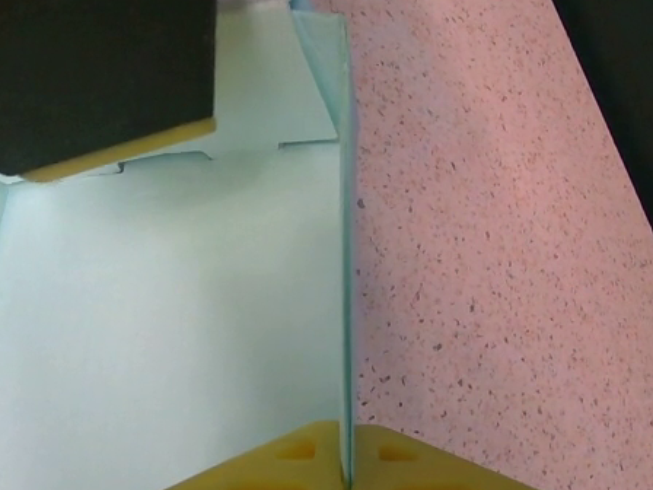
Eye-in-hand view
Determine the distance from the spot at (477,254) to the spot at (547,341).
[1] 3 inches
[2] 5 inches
[1]
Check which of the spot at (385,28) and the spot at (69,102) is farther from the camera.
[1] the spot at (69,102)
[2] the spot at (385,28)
[2]
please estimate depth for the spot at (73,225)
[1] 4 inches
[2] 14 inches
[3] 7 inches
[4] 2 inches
[3]
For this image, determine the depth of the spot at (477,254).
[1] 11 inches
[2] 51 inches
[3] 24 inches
[1]
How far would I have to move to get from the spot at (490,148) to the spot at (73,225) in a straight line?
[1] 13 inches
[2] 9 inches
[2]
